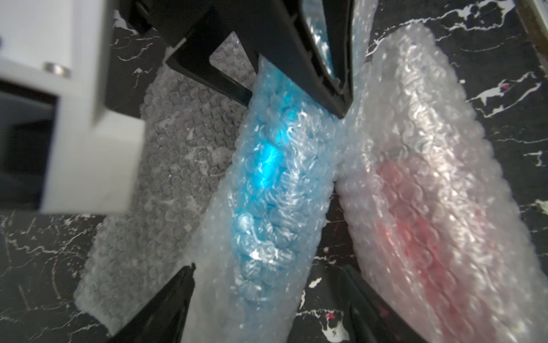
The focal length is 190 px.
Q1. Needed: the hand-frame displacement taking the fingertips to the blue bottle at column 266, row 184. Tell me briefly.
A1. 1 mm left, 37 mm up and 21 mm forward from the fingertips.

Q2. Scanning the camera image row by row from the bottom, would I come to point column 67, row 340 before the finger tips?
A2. Yes.

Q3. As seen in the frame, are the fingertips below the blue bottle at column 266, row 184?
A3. Yes.

